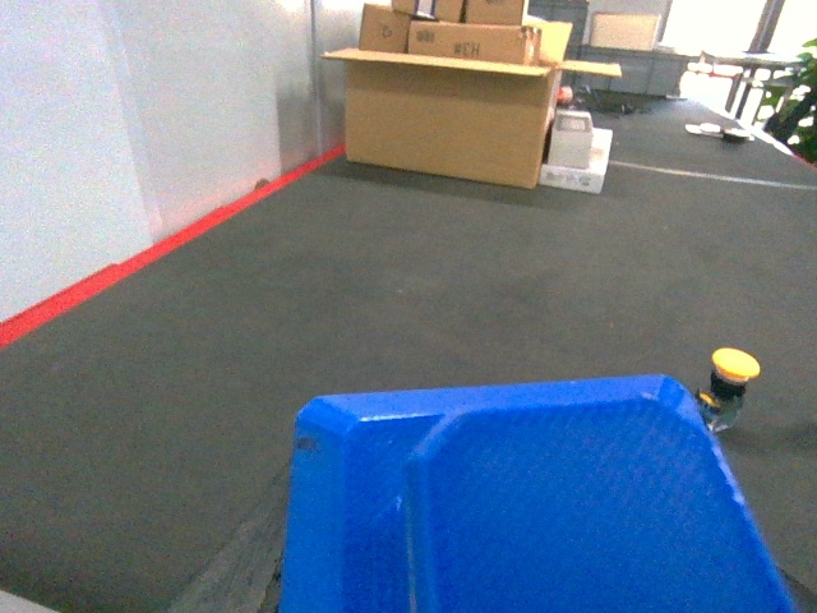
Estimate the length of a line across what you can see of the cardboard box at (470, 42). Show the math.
True size ≈ 28.7 cm
Opposite edges: (409, 40), (540, 45)
Size in the image = sqrt((540 - 409)^2 + (45 - 40)^2) = 131 px
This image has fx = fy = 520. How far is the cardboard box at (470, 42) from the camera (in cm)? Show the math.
Distance from the camera = focal length * true size / size in the image = 520 * 28.7 / 131 = 113.9 cm
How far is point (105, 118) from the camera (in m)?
0.70
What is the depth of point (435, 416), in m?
0.07
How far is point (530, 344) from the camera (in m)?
0.63
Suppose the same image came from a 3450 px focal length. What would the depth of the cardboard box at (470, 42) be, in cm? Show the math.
Distance from the camera = focal length * true size / size in the image = 3450 * 28.7 / 131 = 755.8 cm
